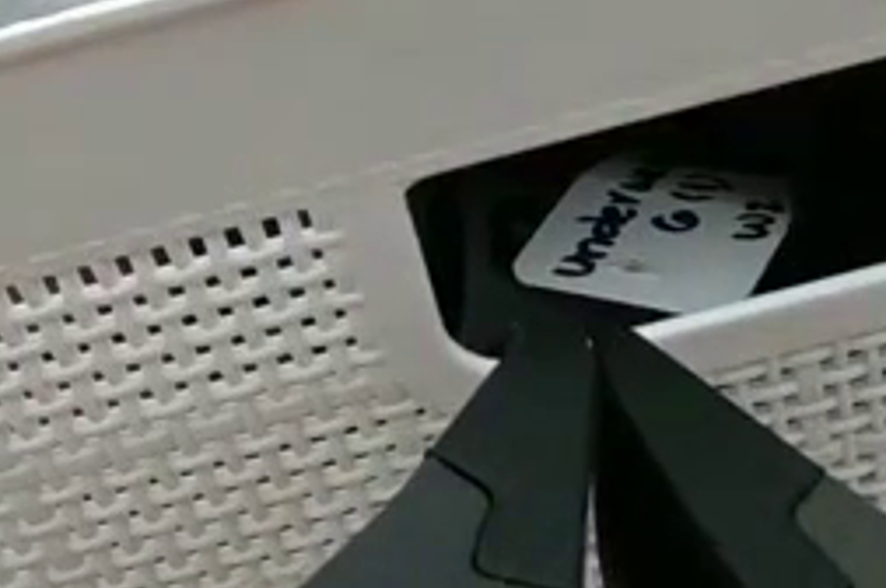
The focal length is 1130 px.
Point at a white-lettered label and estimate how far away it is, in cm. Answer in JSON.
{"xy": [660, 236], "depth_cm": 17.3}
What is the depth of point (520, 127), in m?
0.120
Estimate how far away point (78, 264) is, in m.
0.124
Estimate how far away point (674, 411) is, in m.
0.084
